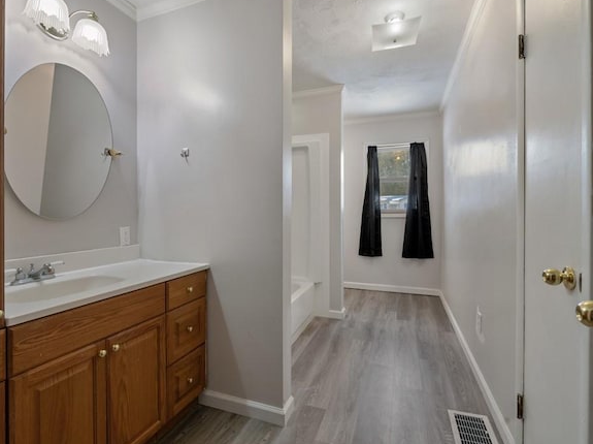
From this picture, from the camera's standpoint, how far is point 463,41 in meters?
2.20

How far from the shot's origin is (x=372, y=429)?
1554mm

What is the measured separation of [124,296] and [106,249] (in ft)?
2.24

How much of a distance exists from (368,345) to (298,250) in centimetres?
125

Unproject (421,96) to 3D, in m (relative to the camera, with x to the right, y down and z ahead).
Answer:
(1.49, -1.50, 3.38)

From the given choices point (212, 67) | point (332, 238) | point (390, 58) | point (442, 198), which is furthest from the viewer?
point (442, 198)

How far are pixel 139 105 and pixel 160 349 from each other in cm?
155

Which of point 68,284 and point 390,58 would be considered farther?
point 390,58

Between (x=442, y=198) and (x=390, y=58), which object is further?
(x=442, y=198)

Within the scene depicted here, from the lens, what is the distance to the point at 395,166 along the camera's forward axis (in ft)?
13.9

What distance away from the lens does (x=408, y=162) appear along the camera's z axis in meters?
4.12

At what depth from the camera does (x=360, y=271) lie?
4372 millimetres

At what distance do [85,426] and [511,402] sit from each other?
182cm

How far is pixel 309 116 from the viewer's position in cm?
323

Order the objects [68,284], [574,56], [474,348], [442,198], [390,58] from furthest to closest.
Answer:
[442,198], [390,58], [474,348], [68,284], [574,56]

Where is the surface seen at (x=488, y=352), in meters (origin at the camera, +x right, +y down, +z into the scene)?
(1.16, 0.79, 1.76)

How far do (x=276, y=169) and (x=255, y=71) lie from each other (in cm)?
57

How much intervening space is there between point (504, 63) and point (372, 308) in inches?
111

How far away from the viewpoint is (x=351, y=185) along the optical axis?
441 cm

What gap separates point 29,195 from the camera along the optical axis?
1416mm

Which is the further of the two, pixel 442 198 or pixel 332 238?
pixel 442 198

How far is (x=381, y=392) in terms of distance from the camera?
6.13ft

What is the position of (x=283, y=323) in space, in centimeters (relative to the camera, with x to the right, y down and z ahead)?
(-7, 56, 160)
